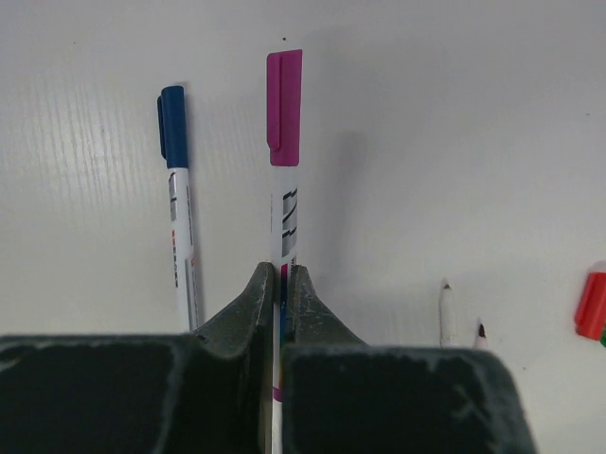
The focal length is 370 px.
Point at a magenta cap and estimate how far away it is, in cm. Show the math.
Location: (285, 65)
Endpoints: (284, 52), (284, 165)
Size in the image = 165 - 52 = 113 px
Physical size ~ 3.8 cm
Distance from the camera = focal length * physical size / size in the image = 370 * 3.8 / 113 = 12.4 cm
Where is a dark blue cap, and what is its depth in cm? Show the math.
Location: (171, 99)
Endpoints: (170, 86), (175, 167)
Size in the image = sqrt((175 - 170)**2 + (167 - 86)**2) = 81 px
Physical size ~ 4.1 cm
Distance from the camera = focal length * physical size / size in the image = 370 * 4.1 / 81 = 18.7 cm
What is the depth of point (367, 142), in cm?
20.6
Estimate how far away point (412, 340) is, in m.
0.209
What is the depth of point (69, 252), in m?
0.192
